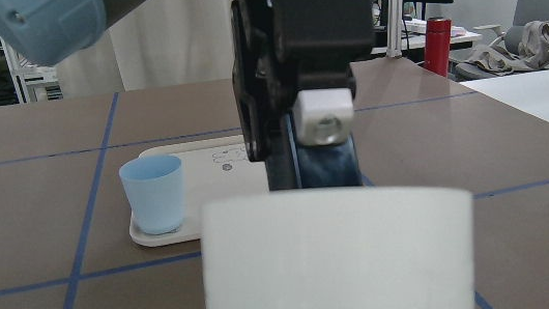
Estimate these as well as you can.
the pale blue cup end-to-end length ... 10.4 cm.
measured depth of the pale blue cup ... 57.0 cm.
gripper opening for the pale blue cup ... 6.7 cm.
